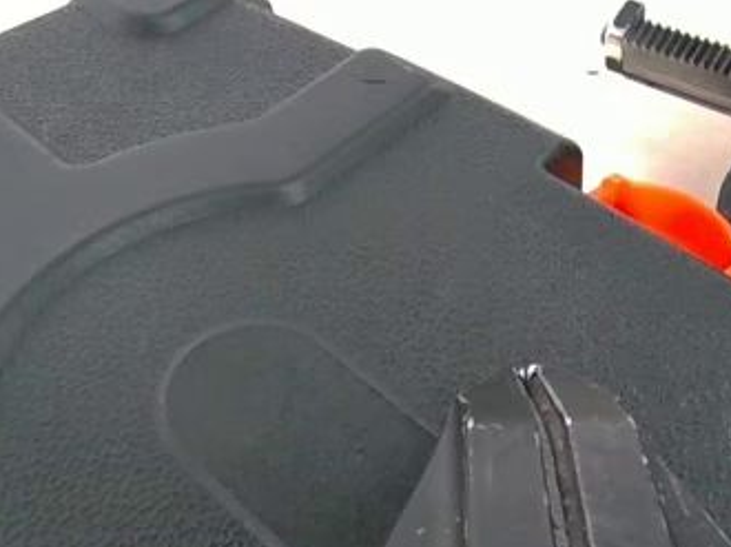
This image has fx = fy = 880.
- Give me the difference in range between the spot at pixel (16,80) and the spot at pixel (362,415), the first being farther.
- 2.3 in.
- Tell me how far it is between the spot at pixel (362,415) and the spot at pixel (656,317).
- 1.8 in.
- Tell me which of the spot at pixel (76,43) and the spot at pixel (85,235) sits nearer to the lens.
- The spot at pixel (85,235).
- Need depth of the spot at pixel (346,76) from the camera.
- 6.5 in.
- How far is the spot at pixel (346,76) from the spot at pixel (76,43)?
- 2.2 in.
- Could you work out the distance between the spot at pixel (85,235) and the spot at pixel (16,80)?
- 2.0 in.
